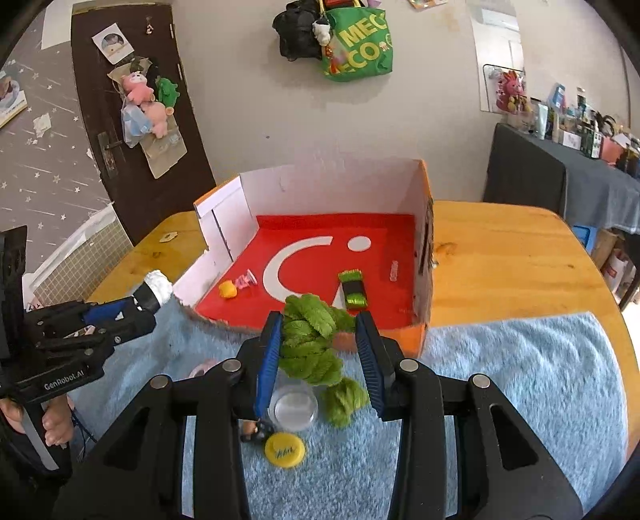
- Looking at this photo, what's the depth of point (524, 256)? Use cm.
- approximately 23.8 cm
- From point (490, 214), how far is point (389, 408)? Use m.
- approximately 0.380 m
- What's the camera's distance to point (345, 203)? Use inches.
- approximately 12.8 in
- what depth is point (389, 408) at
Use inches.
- approximately 2.5 in
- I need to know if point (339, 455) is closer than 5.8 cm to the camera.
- no
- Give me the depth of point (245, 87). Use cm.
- approximately 98.1 cm
